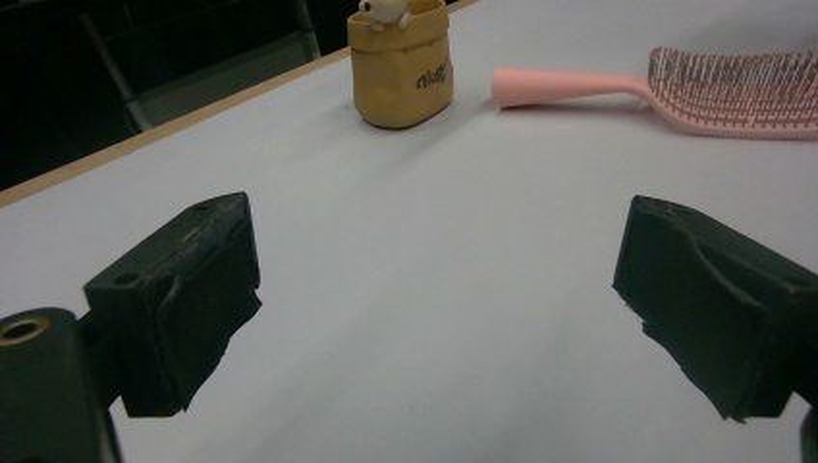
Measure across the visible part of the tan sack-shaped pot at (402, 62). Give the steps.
True size ≈ 7.7 cm
Edge pixels: (353, 69), (451, 60)
Size in the image = sqrt((451 - 353)^2 + (69 - 60)^2) = 98 px
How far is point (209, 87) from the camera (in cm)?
160.1
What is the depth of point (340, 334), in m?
0.184
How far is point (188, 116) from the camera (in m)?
0.469
